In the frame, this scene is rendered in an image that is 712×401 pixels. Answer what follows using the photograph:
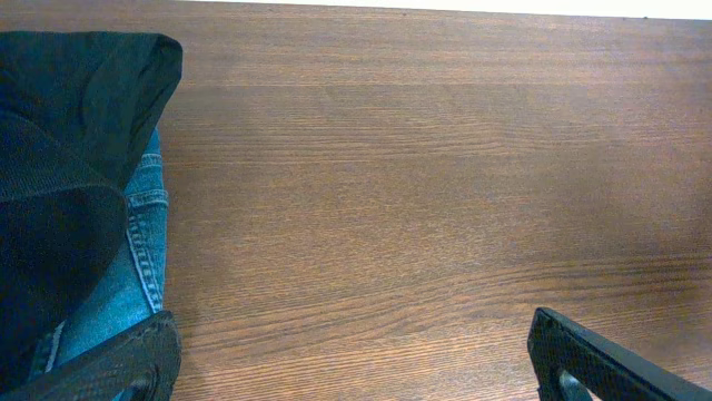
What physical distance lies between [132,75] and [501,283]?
0.355m

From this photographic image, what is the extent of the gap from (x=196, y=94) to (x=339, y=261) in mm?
236

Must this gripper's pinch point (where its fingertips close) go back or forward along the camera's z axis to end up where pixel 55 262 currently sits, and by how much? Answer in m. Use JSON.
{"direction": "forward", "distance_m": 0.082}

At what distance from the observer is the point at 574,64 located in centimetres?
50.1

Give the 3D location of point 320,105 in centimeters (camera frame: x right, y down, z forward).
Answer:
(-4.0, -10.6, 39.8)

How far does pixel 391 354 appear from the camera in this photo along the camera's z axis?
11.22 inches

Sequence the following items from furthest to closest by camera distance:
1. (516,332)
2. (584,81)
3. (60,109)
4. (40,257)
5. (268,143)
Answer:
1. (584,81)
2. (268,143)
3. (516,332)
4. (60,109)
5. (40,257)

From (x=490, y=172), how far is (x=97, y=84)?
362 mm

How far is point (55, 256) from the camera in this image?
0.582ft

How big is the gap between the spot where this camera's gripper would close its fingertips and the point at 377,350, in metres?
0.209

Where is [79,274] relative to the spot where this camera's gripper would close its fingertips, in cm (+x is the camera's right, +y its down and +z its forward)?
(-14.4, 0.4, 9.1)

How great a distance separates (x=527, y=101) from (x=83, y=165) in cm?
45.5

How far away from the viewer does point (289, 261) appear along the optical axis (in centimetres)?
30.9

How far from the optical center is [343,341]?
28.5 centimetres

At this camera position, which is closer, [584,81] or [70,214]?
[70,214]

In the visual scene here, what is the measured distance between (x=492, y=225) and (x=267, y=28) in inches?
13.84

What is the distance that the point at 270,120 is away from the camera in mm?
378

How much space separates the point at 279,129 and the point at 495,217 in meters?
0.237

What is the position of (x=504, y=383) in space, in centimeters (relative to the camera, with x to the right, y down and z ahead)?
(11.8, 14.6, 28.7)

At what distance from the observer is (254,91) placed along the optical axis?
0.394 m

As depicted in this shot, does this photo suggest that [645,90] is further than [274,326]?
Yes

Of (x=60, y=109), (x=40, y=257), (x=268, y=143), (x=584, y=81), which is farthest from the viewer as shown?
(x=584, y=81)

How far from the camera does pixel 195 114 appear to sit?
0.367 meters

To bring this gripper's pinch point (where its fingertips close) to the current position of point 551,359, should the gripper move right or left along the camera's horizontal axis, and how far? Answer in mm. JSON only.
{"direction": "right", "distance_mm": 47}

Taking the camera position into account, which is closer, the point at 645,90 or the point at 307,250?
the point at 307,250

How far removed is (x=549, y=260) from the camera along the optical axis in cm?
34.7

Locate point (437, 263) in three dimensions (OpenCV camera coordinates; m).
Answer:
(0.073, 0.056, 0.328)
